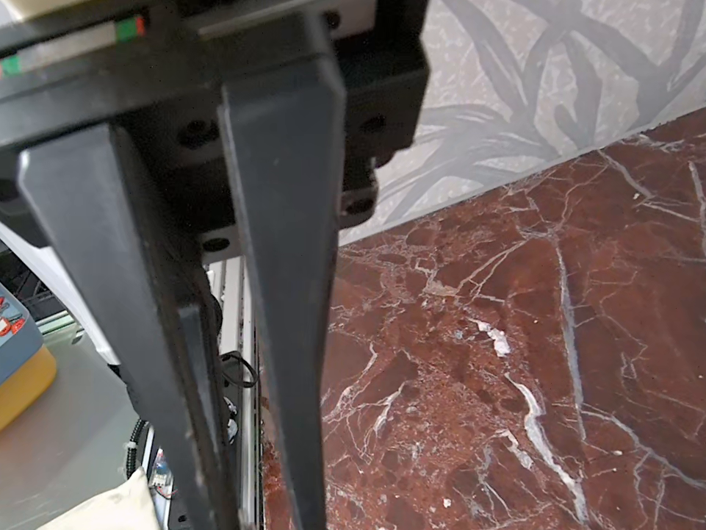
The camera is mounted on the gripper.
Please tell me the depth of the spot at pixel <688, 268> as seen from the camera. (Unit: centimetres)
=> approx. 50.0 cm
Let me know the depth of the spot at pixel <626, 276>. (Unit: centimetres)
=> approx. 51.2 cm
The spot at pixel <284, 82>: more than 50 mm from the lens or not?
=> yes
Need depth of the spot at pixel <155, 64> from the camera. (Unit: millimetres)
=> approx. 87 mm
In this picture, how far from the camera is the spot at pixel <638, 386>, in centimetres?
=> approx. 42.7 cm
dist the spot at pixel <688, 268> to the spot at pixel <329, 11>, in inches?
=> approx. 19.3 in
